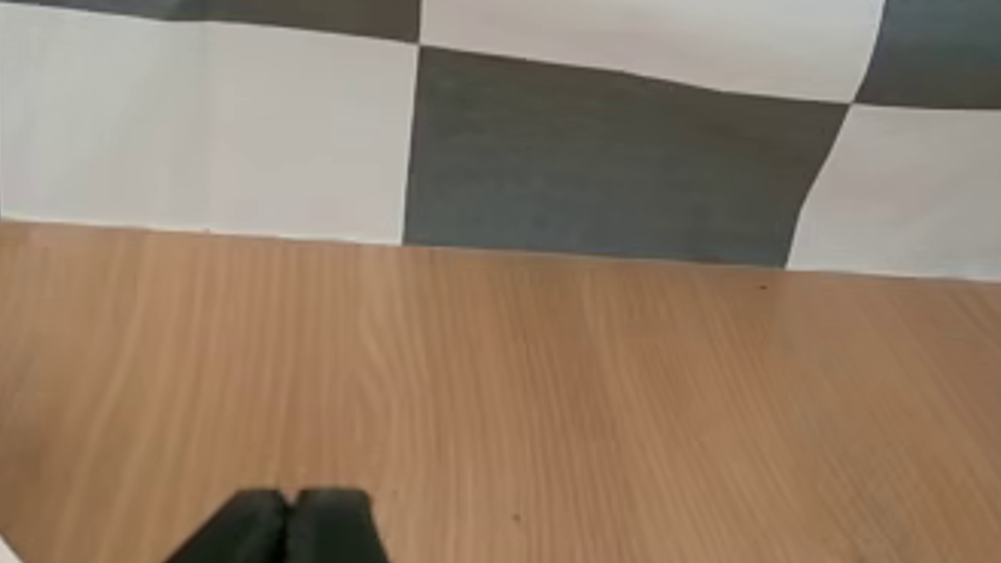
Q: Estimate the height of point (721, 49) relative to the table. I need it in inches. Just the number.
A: 3.8
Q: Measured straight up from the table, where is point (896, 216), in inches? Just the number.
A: 1.2
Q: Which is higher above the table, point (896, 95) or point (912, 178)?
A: point (896, 95)
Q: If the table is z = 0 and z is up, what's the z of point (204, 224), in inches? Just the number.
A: 0.0
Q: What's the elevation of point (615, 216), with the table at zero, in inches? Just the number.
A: 0.8
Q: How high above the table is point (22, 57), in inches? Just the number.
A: 2.6
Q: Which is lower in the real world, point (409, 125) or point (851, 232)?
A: point (851, 232)
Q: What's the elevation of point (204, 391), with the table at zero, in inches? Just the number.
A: 0.0
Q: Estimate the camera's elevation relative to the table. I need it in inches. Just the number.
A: 9.2
